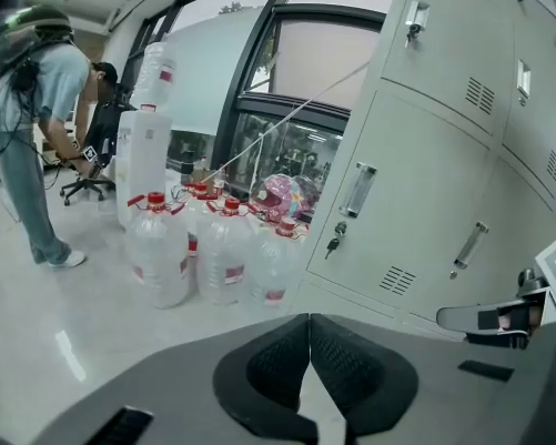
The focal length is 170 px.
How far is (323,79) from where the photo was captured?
3.248 ft

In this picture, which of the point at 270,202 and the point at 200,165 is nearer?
the point at 270,202

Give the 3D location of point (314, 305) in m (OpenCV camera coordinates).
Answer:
(0.096, 0.230, 0.421)

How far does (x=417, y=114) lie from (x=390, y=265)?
12.79 inches

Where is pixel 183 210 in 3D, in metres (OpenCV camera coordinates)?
(-0.413, -0.056, 0.708)

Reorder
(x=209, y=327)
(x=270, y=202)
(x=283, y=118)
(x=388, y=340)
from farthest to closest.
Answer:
(x=283, y=118)
(x=270, y=202)
(x=209, y=327)
(x=388, y=340)

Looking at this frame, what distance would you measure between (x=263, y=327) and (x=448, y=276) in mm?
438

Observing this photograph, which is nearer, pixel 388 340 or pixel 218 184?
pixel 388 340

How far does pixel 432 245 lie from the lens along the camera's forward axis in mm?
265

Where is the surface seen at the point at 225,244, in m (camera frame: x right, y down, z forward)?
(-0.225, 0.093, 0.717)

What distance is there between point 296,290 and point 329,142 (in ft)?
3.17

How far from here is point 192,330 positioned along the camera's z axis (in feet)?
2.22

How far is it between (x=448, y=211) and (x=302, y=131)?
3.431 feet

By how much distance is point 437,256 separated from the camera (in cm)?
26.2

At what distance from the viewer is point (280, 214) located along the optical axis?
38.24 inches

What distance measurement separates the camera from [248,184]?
1.40 m

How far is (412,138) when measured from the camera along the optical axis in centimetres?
24.2

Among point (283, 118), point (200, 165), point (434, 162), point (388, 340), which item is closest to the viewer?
point (388, 340)

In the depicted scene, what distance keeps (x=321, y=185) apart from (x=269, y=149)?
1.569 feet

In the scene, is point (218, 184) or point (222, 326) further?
point (218, 184)

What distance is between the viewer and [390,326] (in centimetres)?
34.0

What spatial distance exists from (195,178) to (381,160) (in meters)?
1.18

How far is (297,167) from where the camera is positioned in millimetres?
1156
